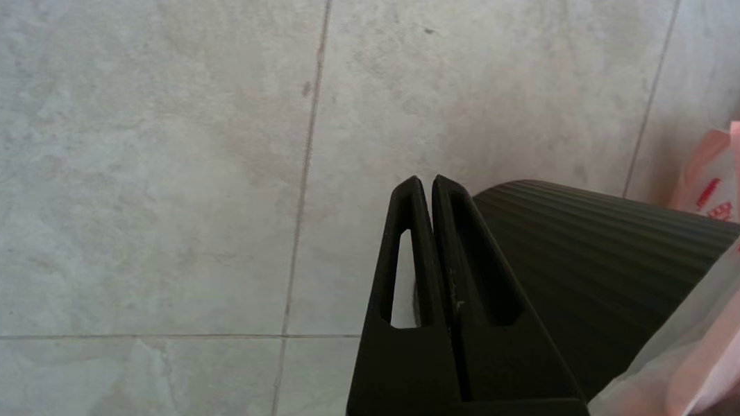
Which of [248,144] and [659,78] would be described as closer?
[248,144]

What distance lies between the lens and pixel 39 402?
338 mm

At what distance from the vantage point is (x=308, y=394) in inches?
15.28

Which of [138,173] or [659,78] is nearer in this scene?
[138,173]

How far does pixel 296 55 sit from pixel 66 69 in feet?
0.468

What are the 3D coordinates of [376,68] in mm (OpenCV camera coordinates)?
(5, -103, 335)

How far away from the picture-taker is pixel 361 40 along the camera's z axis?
1.076ft

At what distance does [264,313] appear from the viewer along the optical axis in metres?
0.361

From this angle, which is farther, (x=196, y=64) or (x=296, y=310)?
(x=296, y=310)

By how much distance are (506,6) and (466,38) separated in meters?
0.041

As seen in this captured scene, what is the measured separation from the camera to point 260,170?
13.17 inches

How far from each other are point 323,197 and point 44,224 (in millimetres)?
187

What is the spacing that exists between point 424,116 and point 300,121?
95 mm

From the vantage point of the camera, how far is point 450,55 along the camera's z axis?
345 millimetres

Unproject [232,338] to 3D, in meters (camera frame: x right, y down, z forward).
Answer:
(-0.108, 0.102, 0.359)

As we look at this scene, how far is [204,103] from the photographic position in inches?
12.38

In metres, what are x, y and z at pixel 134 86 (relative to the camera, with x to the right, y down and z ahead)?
(-0.153, -0.079, 0.302)

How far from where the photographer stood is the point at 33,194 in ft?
1.000

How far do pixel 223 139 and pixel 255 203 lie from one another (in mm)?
50

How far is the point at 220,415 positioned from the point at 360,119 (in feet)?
0.865

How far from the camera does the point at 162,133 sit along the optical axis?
313mm
